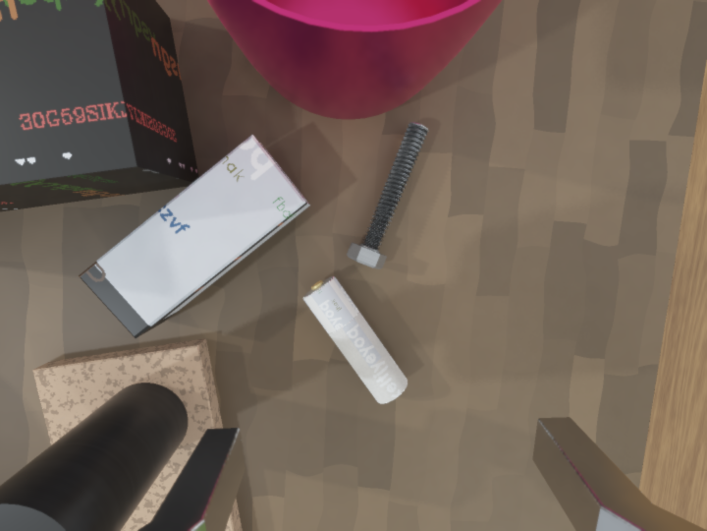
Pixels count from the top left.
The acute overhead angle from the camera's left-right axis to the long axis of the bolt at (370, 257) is 68 deg.
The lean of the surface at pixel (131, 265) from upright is 90 deg.
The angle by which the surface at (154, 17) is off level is 90 deg.
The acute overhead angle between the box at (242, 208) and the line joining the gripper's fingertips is 37 deg.
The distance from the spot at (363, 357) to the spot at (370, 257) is 0.036 m.
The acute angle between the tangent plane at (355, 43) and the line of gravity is 0 deg.
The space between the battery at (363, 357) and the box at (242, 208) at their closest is 0.024 m.
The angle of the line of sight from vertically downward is 7 deg.
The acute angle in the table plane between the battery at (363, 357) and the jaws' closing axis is 57 deg.
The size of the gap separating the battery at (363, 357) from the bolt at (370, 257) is 0.009 m.
